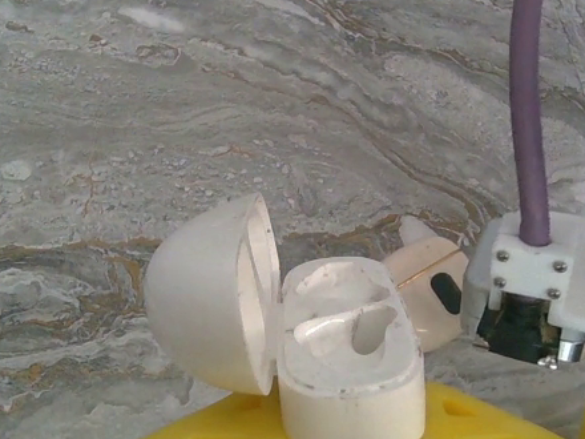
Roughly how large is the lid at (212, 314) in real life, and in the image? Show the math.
Actual size ~ 2.5 cm
Opposite edges: (212, 210), (212, 383)
Apparent size = 383 - 210 = 173 px
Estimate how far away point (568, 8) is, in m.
0.449
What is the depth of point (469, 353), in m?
0.239
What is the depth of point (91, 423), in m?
0.175
